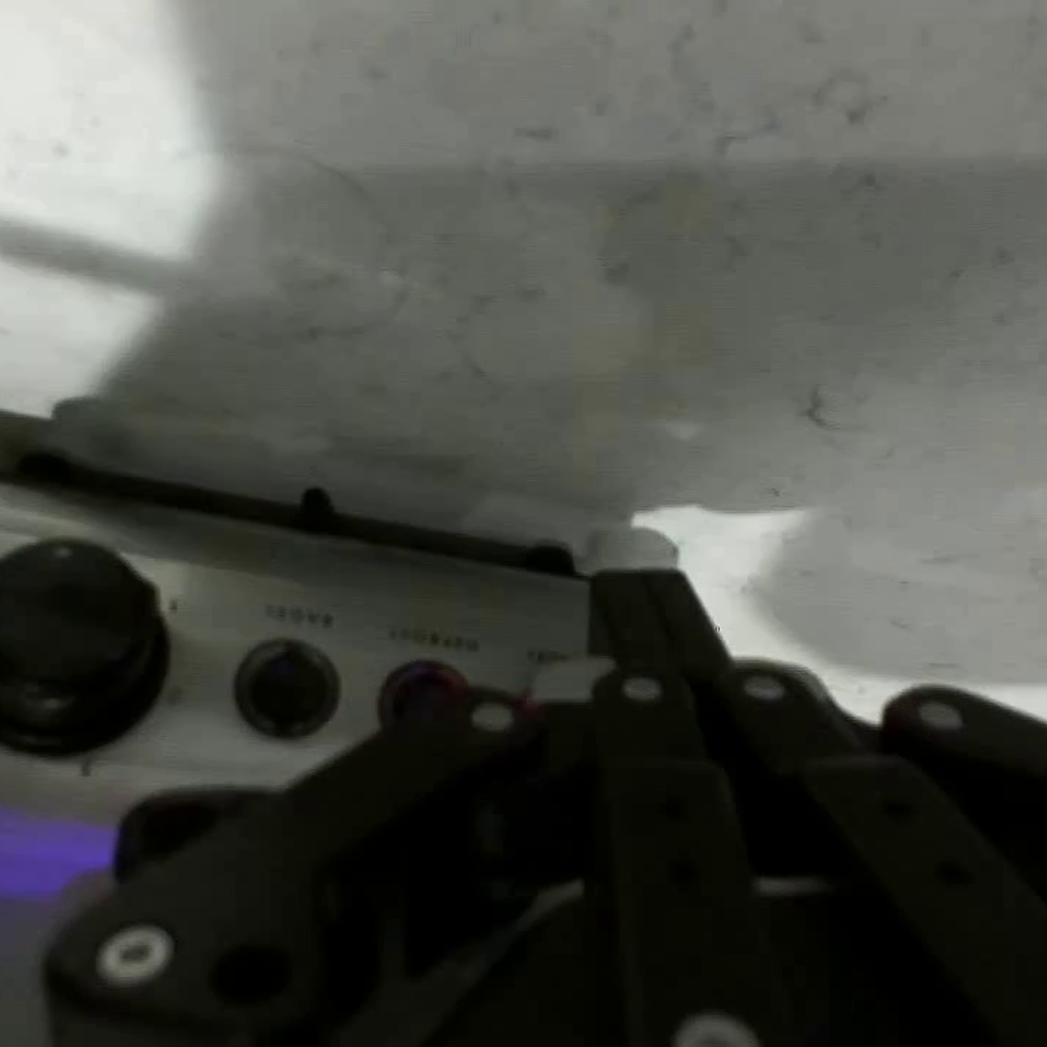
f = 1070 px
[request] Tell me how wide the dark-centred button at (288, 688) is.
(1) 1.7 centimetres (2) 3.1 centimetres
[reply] 1
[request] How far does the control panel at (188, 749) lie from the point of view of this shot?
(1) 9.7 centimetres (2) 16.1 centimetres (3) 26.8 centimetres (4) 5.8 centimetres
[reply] 2
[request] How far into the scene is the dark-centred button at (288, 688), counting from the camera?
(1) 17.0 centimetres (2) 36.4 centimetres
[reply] 1
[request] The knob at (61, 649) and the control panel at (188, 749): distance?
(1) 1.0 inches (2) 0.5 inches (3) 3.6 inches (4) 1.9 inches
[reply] 1
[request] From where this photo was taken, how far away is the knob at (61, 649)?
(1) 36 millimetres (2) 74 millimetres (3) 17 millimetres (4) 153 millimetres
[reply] 4
